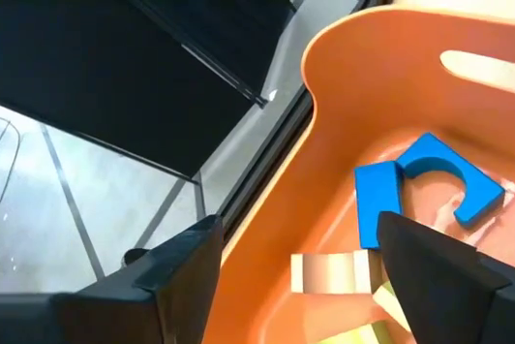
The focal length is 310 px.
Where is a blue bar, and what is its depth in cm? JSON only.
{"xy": [378, 202], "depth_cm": 21.7}
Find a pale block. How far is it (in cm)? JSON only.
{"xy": [329, 272], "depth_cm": 22.6}
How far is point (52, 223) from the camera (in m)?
2.380
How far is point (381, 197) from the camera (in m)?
0.217
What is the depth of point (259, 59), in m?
1.476
